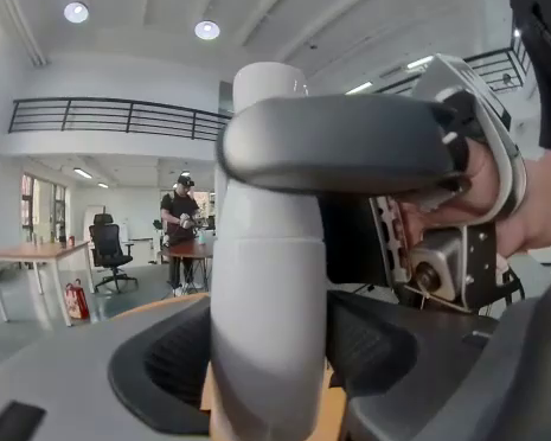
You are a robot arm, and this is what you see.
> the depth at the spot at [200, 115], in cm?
~510.9 cm
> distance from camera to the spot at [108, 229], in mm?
~2960 mm
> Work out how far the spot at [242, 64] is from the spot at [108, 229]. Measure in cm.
~735.8 cm
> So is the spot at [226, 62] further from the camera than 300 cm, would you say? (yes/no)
yes
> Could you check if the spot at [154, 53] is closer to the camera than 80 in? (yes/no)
no
